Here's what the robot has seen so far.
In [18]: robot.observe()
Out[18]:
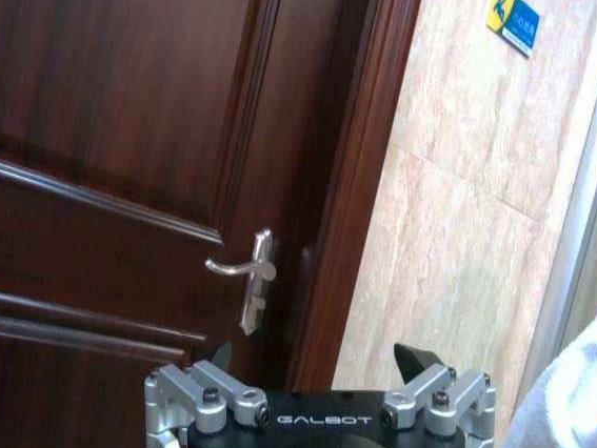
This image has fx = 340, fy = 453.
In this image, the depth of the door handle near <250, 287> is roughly 0.575 meters.
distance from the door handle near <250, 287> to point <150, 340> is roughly 0.169 meters
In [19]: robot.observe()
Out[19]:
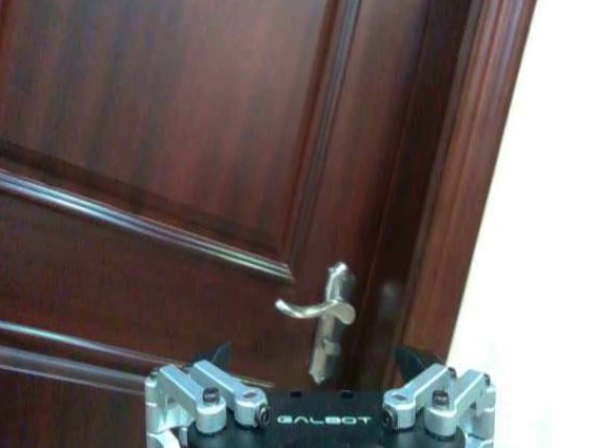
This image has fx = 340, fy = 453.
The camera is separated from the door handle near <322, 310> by 0.461 meters.
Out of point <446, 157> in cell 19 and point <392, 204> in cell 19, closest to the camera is point <446, 157> in cell 19.
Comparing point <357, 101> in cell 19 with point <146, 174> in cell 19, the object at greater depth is point <357, 101> in cell 19.
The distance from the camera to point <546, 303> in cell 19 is 0.503 meters.
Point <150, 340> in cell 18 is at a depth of 0.535 meters.
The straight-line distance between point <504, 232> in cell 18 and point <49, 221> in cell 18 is 0.774 meters.
